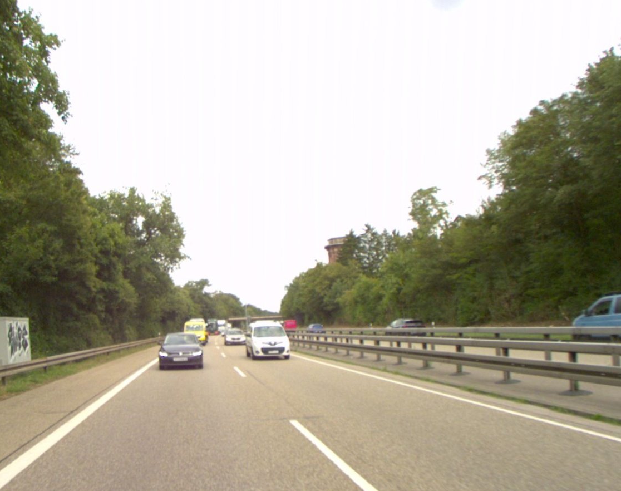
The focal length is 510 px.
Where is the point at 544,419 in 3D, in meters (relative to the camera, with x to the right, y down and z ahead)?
(3.79, 2.97, 9.30)

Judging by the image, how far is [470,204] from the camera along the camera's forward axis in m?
48.2

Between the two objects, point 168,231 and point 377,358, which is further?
point 168,231

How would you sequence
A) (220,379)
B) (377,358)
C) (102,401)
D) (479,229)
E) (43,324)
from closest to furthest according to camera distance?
1. (102,401)
2. (220,379)
3. (377,358)
4. (43,324)
5. (479,229)

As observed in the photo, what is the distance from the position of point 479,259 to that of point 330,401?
45.7 metres

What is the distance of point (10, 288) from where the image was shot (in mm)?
19761

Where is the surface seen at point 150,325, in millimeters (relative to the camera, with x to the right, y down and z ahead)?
(-22550, 10949, 67757)

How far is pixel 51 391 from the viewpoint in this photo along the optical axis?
12.6 m

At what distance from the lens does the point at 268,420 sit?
8664mm

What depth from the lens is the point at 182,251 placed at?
57.8 m

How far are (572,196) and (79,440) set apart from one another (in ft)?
102

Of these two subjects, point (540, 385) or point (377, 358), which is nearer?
point (540, 385)

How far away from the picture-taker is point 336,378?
1570 centimetres

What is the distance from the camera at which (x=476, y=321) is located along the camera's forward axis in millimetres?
48374

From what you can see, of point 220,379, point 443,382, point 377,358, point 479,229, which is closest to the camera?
point 443,382

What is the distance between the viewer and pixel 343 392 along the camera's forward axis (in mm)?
12438

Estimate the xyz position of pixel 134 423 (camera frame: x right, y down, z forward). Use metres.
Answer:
(-3.07, 3.10, 8.18)

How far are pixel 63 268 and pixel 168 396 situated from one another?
44.9 feet

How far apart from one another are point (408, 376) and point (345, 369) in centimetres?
354

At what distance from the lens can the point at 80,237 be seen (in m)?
23.8

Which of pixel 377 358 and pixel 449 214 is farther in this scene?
pixel 449 214

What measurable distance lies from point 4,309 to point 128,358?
871 cm

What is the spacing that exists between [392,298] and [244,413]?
5896 cm
